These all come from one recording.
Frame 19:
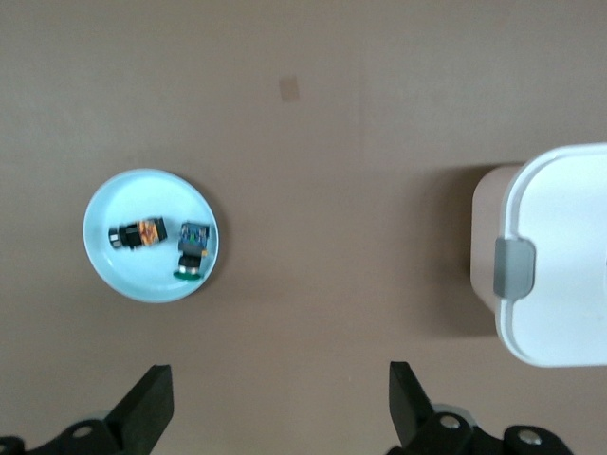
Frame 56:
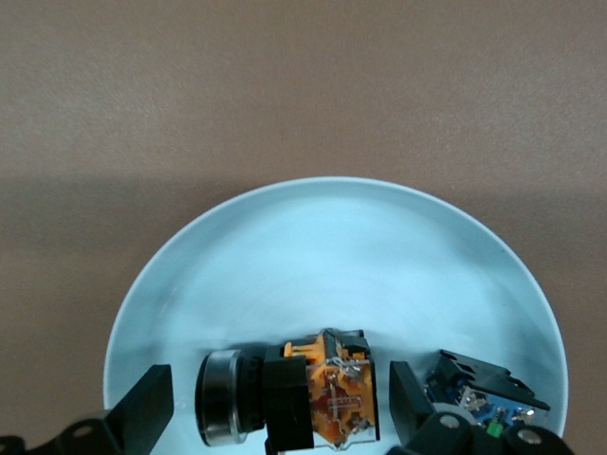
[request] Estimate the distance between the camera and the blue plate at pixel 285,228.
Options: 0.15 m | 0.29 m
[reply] 0.15 m
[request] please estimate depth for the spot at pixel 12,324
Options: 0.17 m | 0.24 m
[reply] 0.17 m
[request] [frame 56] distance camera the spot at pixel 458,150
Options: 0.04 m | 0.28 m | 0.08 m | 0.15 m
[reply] 0.15 m
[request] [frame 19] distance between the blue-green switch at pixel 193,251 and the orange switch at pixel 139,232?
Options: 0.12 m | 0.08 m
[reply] 0.08 m
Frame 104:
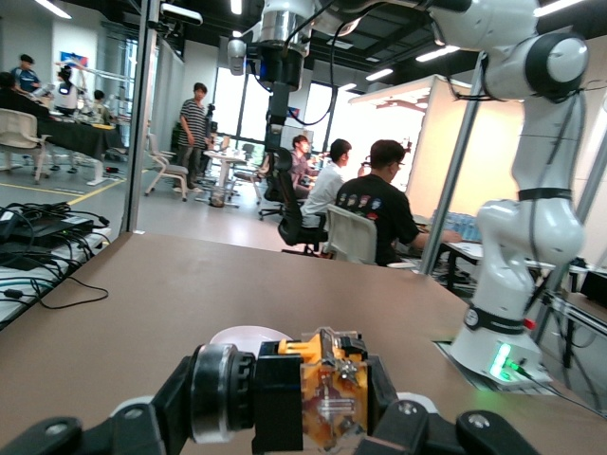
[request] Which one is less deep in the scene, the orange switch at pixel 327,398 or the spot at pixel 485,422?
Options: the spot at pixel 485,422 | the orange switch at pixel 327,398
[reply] the spot at pixel 485,422
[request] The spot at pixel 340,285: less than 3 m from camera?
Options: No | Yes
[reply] Yes
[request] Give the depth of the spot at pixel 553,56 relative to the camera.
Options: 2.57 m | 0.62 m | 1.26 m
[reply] 0.62 m
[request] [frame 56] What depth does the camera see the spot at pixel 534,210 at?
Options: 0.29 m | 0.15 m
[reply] 0.15 m
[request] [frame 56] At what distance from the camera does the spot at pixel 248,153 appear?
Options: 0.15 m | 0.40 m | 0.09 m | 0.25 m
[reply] 0.15 m
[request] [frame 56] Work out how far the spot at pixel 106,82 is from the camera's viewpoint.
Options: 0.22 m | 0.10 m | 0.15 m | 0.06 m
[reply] 0.15 m
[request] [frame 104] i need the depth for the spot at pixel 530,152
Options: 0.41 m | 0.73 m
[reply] 0.73 m
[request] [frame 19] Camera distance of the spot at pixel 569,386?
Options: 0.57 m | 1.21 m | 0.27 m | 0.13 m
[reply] 0.57 m
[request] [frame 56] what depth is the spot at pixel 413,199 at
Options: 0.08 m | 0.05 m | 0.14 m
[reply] 0.14 m
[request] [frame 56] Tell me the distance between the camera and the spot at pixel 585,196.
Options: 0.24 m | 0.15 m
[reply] 0.15 m
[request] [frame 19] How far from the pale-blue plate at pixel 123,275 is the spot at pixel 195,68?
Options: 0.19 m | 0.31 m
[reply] 0.31 m
